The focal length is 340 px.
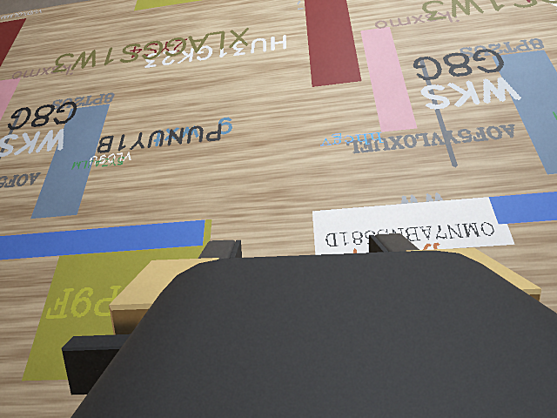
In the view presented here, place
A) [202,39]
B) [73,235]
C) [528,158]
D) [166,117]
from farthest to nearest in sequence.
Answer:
[202,39], [166,117], [73,235], [528,158]

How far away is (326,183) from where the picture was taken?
0.764ft

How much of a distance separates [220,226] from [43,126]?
201 mm

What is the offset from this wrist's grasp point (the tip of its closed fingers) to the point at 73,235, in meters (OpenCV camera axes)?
(-0.157, -0.003, 0.082)

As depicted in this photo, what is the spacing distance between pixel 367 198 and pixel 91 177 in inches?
8.16

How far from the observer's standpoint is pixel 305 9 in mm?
327

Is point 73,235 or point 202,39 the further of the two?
point 202,39

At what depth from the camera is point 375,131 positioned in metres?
0.248

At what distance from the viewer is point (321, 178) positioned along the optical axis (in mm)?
235

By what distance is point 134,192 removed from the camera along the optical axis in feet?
0.828

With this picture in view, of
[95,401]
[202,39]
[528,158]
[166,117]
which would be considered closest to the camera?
[95,401]

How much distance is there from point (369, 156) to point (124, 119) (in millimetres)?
204

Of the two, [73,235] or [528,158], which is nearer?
[528,158]

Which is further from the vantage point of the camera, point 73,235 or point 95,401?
point 73,235

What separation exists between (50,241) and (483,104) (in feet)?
1.060

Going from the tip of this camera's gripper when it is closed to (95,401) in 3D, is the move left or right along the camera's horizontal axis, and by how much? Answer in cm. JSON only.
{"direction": "left", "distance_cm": 3.4}

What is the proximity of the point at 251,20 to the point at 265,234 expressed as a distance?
227mm

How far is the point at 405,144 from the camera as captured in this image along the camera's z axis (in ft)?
0.783

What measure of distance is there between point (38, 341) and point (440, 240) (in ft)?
0.820

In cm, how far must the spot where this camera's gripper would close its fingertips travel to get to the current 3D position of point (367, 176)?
9.6

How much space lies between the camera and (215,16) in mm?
341

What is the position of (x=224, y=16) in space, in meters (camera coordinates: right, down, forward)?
(-0.053, -0.190, 0.339)

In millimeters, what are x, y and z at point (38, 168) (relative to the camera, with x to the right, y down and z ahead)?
(-194, -33, 277)

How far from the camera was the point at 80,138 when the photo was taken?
0.940ft

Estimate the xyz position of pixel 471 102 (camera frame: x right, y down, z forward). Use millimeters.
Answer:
(139, -77, 248)

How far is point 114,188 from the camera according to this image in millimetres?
257
